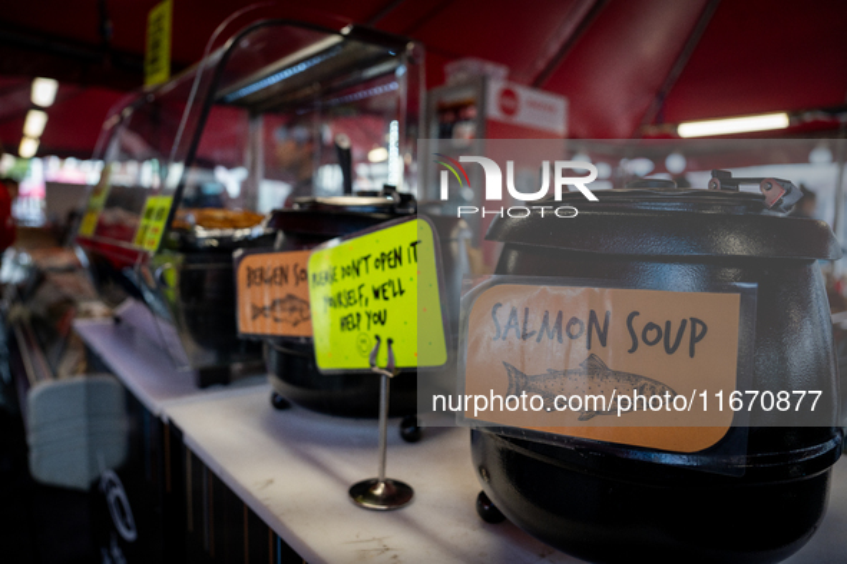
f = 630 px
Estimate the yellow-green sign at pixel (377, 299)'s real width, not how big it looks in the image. 15.0 cm
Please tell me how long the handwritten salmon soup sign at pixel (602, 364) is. 19.9 cm
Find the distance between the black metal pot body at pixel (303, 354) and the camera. 77.9 cm
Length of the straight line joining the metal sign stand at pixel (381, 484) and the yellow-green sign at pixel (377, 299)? 19.1 cm
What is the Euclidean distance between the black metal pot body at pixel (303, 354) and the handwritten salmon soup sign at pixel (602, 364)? 41.8 cm
